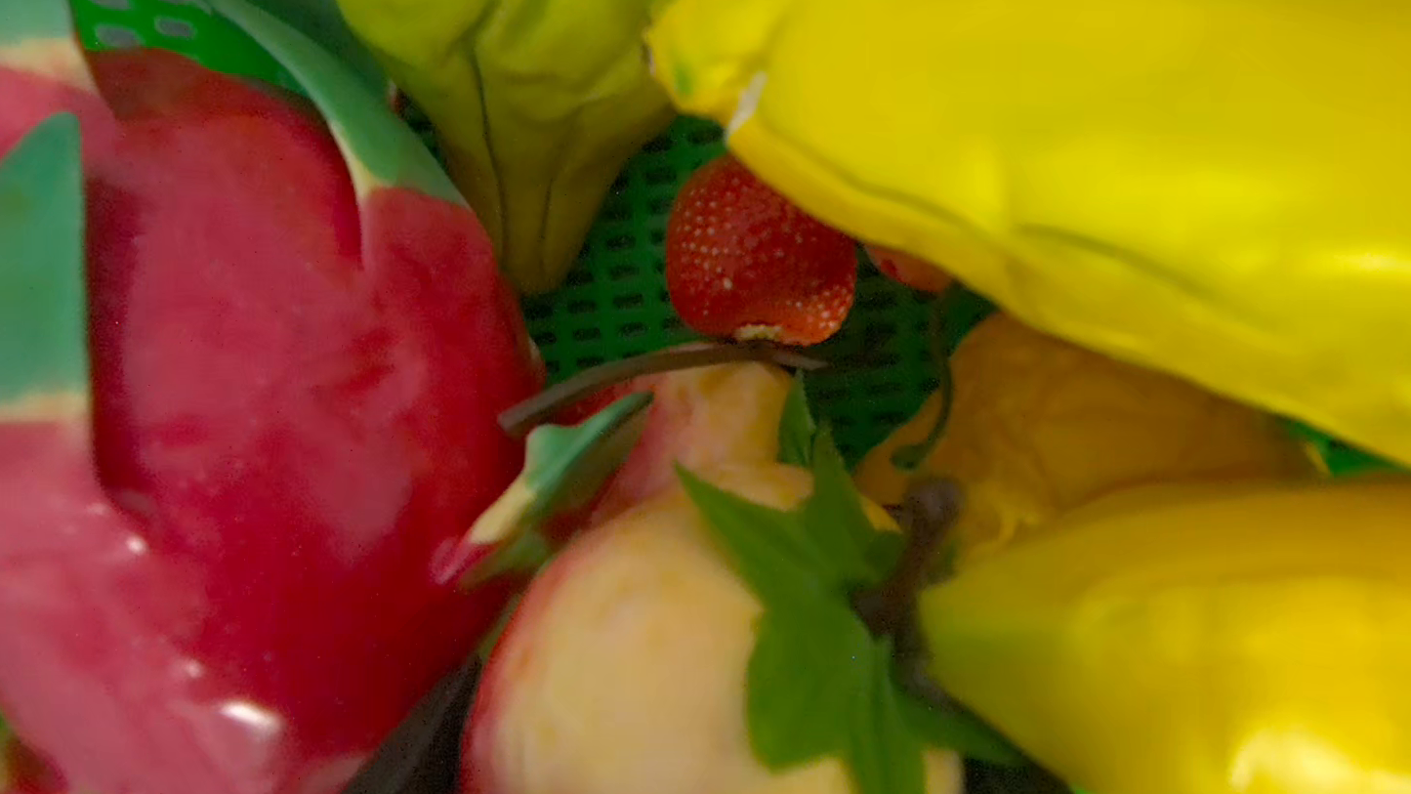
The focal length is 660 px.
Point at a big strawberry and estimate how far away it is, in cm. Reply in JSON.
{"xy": [759, 269], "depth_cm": 12.0}
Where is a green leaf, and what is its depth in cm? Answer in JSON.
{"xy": [883, 753], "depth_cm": 6.5}
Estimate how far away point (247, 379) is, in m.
0.081
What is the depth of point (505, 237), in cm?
13.3
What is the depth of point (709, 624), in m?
0.070
